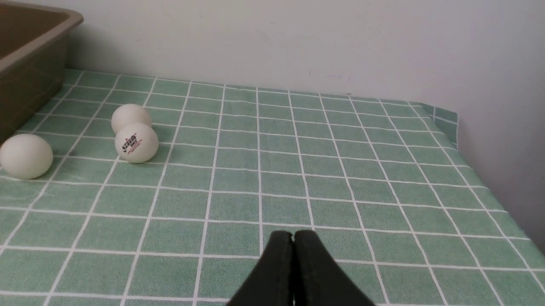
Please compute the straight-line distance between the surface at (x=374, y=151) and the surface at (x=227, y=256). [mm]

240 mm

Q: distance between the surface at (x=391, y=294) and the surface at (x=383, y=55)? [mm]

366 mm

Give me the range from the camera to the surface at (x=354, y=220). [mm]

358 mm

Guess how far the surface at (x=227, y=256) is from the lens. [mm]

303 mm

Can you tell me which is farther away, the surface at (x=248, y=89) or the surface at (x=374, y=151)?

the surface at (x=248, y=89)

